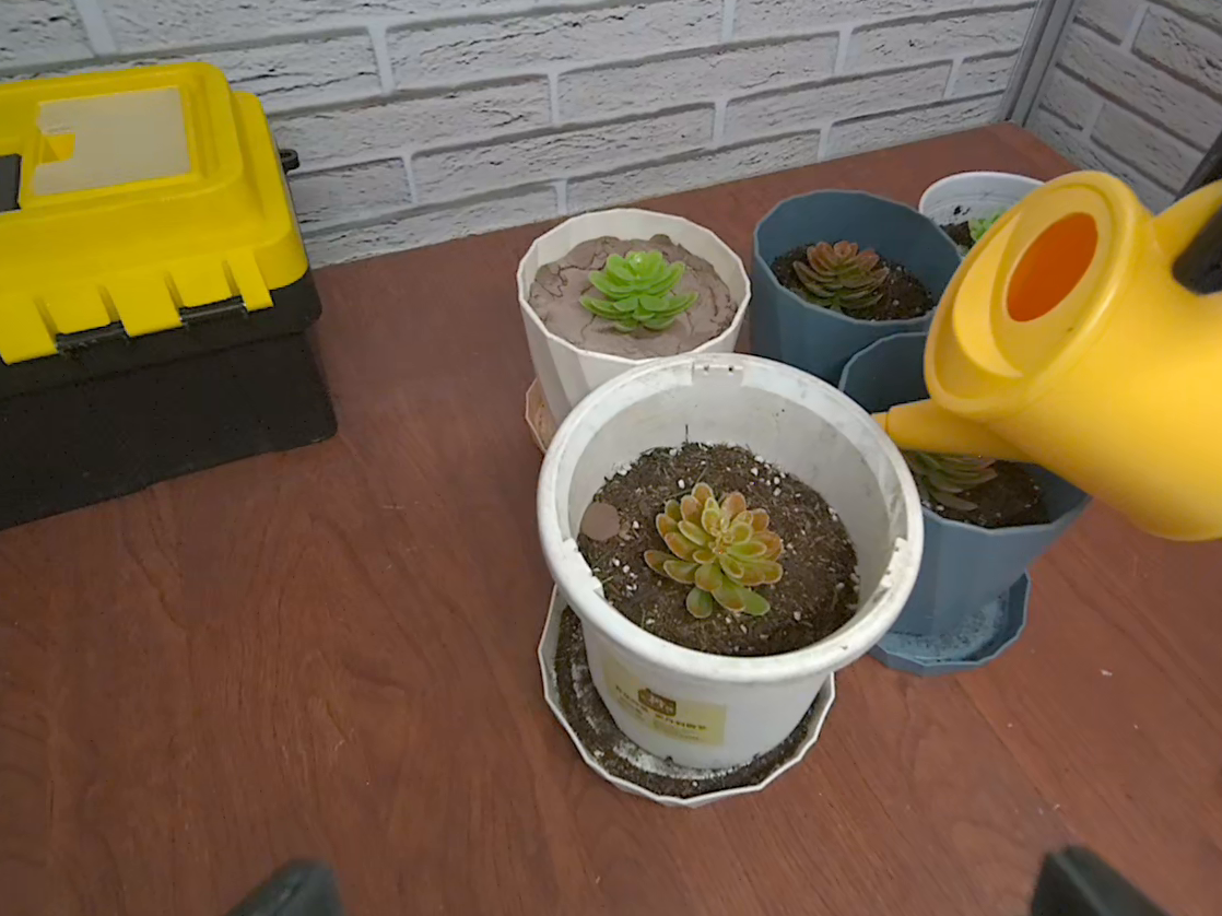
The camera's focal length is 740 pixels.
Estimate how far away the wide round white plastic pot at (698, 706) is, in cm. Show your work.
Physical span ~ 15.9 cm
Edges: (575, 610), (911, 477)
Span in pixels = sqrt((911 - 575)**2 + (610 - 477)**2) = 361 px
Depth = focal length * physical span / span in pixels = 740 * 15.9 / 361 = 32.6 cm
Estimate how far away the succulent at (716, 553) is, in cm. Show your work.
Physical span ~ 5.9 cm
Edges: (697, 618), (735, 492)
Span in pixels = sqrt((735 - 697)**2 + (618 - 492)**2) = 132 px
Depth = focal length * physical span / span in pixels = 740 * 5.9 / 132 = 33.1 cm
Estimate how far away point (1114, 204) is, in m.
0.258
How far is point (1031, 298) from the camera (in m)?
0.290
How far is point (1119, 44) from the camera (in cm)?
77.9
